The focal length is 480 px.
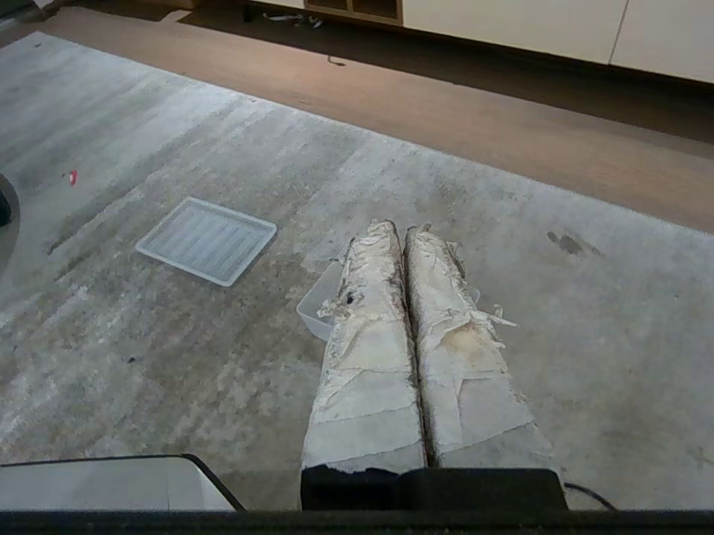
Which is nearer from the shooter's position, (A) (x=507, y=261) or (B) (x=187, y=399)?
(B) (x=187, y=399)

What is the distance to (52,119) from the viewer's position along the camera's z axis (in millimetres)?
1503

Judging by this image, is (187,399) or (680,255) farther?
(680,255)

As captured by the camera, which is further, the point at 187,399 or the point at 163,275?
the point at 163,275

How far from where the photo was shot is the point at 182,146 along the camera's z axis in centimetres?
132.4

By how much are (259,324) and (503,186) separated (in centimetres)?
61.5

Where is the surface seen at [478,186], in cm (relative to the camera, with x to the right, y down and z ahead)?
(27.5, -18.5, 108.7)

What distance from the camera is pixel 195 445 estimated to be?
76.1cm

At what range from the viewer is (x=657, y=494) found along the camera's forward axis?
649mm

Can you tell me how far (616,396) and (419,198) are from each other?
55.9 cm

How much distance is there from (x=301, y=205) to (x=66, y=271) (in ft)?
1.754

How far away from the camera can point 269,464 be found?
73.0 centimetres

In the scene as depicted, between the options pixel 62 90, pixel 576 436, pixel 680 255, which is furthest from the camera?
pixel 62 90

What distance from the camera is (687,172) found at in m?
1.058

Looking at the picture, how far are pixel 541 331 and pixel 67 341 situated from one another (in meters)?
0.886

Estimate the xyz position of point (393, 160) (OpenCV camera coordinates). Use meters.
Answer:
(0.089, -0.264, 1.182)

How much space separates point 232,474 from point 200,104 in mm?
1147

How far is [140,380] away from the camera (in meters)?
0.850

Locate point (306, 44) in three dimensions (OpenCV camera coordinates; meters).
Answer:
(-0.179, -0.778, 1.673)

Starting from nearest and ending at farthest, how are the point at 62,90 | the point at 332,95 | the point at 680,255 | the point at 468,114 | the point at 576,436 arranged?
the point at 576,436, the point at 680,255, the point at 468,114, the point at 332,95, the point at 62,90

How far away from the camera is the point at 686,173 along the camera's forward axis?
1055 millimetres

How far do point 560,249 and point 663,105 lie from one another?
610mm

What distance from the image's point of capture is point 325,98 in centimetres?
142.3
